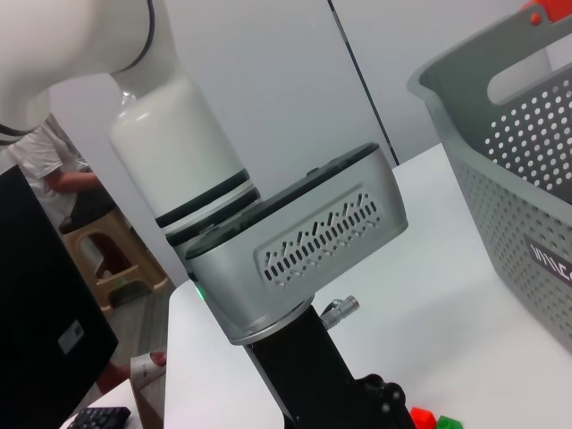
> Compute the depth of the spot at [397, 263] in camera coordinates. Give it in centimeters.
56.9 centimeters, roughly.
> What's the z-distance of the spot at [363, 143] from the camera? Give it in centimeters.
Around 79.1 centimeters.
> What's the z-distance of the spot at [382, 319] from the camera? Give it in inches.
20.0 inches, roughly.
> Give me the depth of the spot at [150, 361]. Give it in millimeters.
1967 millimeters, roughly.
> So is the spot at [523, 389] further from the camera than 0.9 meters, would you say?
no
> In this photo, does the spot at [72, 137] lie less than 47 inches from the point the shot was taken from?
yes
